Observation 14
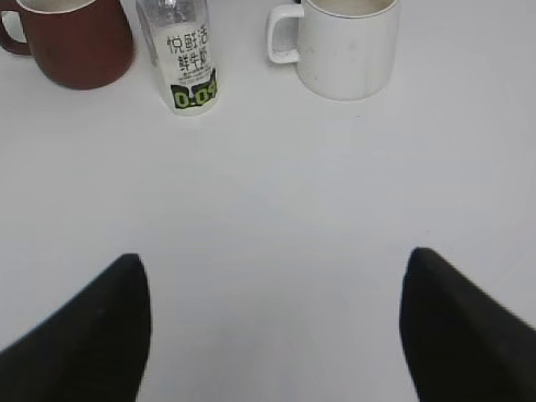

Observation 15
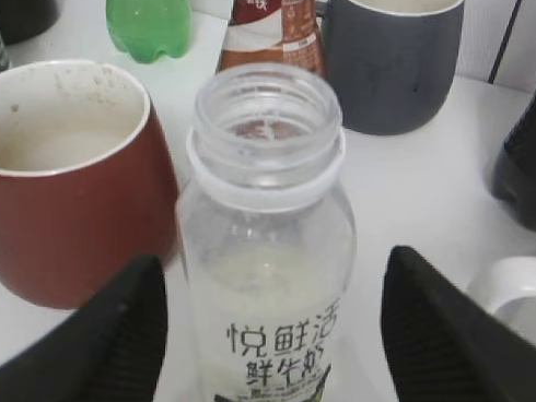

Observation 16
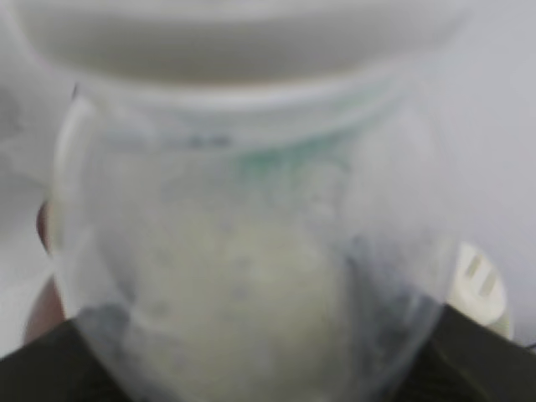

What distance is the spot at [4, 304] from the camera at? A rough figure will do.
8 inches

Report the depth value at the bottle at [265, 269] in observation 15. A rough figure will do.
5 inches

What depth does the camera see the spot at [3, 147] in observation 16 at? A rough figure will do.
10 inches

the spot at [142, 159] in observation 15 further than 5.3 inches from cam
yes

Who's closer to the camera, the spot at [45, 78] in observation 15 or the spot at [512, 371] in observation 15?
the spot at [512, 371] in observation 15

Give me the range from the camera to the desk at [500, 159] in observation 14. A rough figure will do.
17 inches

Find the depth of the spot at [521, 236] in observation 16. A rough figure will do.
12 inches

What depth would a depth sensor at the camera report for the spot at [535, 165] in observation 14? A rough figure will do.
17 inches

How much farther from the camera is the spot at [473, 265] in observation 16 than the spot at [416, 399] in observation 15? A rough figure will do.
8 inches

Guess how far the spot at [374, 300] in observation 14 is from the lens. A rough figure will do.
14 inches

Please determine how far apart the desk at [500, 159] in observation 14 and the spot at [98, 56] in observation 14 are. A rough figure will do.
14 inches

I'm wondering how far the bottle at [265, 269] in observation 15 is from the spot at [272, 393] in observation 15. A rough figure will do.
2 inches

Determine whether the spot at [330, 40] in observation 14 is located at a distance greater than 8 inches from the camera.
yes

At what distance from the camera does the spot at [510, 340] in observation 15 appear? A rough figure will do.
3 inches

